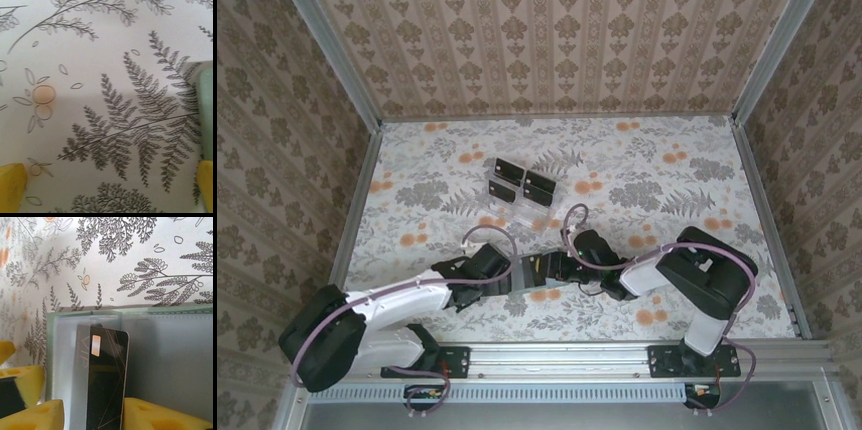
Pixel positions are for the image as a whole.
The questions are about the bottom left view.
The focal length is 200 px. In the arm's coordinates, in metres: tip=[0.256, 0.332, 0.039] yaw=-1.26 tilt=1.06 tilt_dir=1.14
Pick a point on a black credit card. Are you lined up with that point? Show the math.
Black credit card: at (105, 378)
Spot straight below the gripper: (109, 405)
Error right in the image ≈ 0.000 m
Error up in the image ≈ 0.014 m
Image right, in the arm's axes = (cos(yaw), sin(yaw)) = (cos(-1.26), sin(-1.26)) = (0.306, -0.952)
Image up, in the arm's axes = (-sin(yaw), cos(yaw)) = (0.952, 0.306)
Move = error right · image right + error up · image up = 0.000 · (0.306, -0.952) + 0.014 · (0.952, 0.306) = (0.013, 0.004) m
Target = tip + move = (0.256, 0.332) + (0.013, 0.004) = (0.269, 0.336) m
Length of the move = √(0.013² + 0.004²) = 0.014 m
Lined up (within 0.02 m)? 0.014 < 0.02, so yes
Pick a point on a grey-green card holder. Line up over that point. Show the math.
Grey-green card holder: at (183, 362)
Spot straight below the gripper: (109, 405)
Error right in the image ≈ 0.034 m
Error up in the image ≈ 0.020 m
Image right, in the arm's axes = (cos(yaw), sin(yaw)) = (cos(-1.26), sin(-1.26)) = (0.306, -0.952)
Image up, in the arm's axes = (-sin(yaw), cos(yaw)) = (0.952, 0.306)
Move = error right · image right + error up · image up = 0.034 · (0.306, -0.952) + 0.020 · (0.952, 0.306) = (0.029, -0.026) m
Target = tip + move = (0.256, 0.332) + (0.029, -0.026) = (0.285, 0.306) m
Length of the move = √(0.029² + (-0.026)²) = 0.039 m
Lined up to begin with (within 0.02 m)? 0.039 ≥ 0.02, so no
